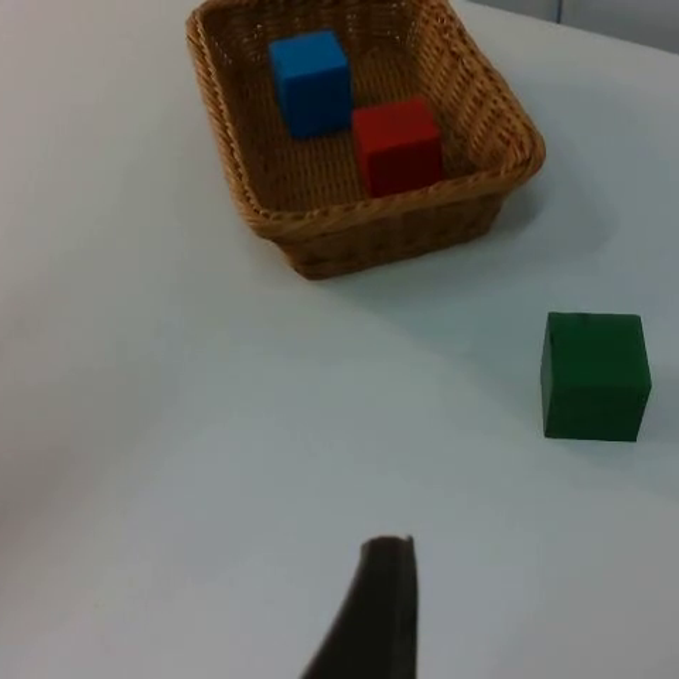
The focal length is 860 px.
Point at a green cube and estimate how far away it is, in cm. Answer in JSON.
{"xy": [594, 374], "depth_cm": 43.5}
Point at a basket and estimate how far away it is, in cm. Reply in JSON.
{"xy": [379, 228], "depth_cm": 52.7}
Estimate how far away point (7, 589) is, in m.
0.428
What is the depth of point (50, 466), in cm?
47.5
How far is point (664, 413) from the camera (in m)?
0.476
